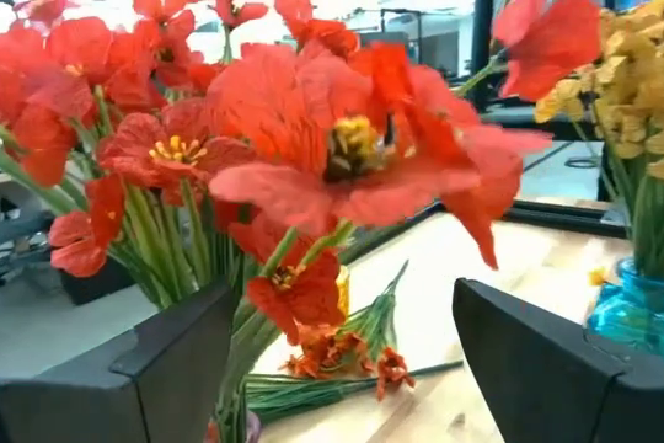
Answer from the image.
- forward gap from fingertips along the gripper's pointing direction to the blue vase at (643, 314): 15.2 centimeters
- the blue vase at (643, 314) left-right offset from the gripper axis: Right 23.3 centimeters
